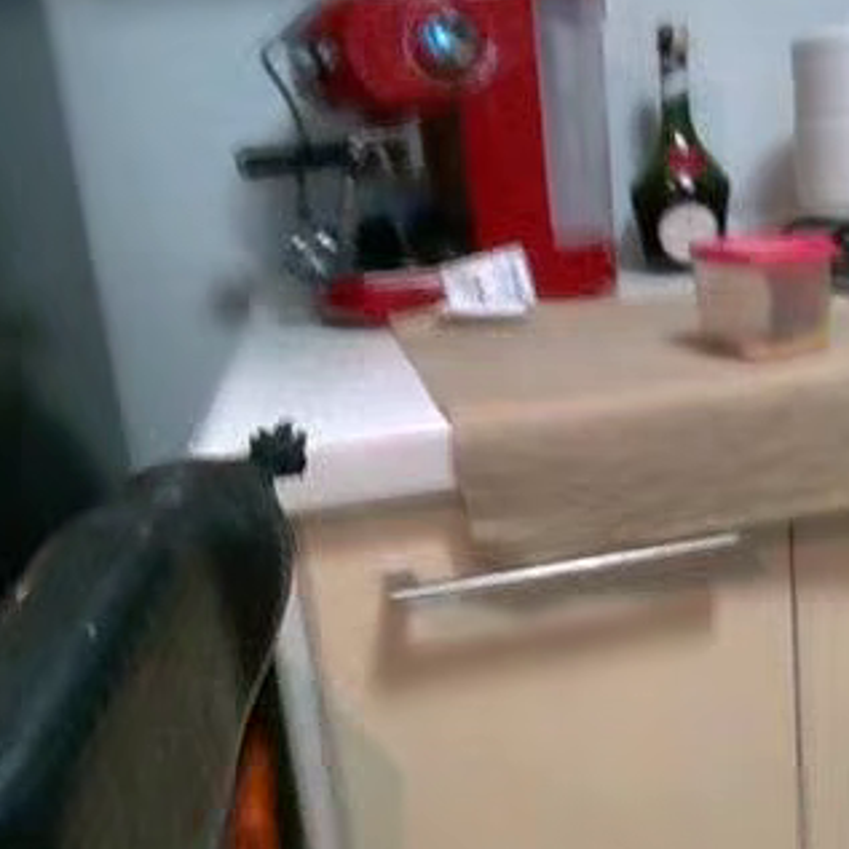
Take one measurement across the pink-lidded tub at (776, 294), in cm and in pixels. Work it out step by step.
Physical size ≈ 8.3 cm
Edges: (698, 298), (832, 292)
Size in the image = sqrt((832 - 698)^2 + (298 - 292)^2) = 134 px
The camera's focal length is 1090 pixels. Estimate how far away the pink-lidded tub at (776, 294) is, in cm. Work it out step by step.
Distance from the camera = focal length * physical size / size in the image = 1090 * 8.3 / 134 = 67.5 cm
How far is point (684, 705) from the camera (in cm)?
66.0
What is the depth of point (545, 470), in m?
0.586
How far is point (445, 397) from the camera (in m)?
0.642
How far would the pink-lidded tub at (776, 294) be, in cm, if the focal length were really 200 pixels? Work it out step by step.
Distance from the camera = focal length * physical size / size in the image = 200 * 8.3 / 134 = 12.4 cm
